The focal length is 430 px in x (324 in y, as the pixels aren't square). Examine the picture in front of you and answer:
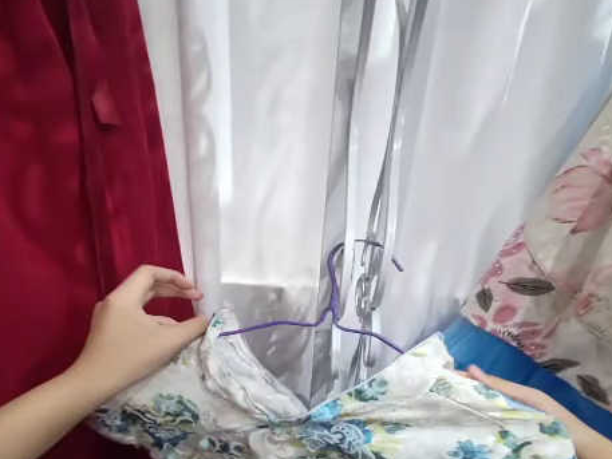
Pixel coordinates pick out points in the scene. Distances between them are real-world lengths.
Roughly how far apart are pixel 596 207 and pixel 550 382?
286 mm

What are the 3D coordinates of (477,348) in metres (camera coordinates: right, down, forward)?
(0.241, 0.215, 0.556)

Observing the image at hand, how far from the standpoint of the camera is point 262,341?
2.567 feet

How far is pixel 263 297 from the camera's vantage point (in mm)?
750

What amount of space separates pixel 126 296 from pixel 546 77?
0.660 m

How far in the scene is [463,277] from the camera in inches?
27.41

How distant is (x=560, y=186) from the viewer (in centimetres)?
56.4

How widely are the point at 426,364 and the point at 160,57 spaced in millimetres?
664

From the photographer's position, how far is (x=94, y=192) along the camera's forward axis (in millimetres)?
484

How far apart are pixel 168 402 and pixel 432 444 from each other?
24.1 centimetres

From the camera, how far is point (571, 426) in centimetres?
27.6

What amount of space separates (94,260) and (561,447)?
19.56 inches

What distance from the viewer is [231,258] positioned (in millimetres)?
746

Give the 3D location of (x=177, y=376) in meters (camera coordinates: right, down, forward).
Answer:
(-0.121, 0.177, 0.369)

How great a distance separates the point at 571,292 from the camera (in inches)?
19.99

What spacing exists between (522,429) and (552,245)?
0.348m

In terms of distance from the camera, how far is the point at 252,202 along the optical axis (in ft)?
2.477

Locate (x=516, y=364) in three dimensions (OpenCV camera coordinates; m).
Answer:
(0.287, 0.235, 0.527)
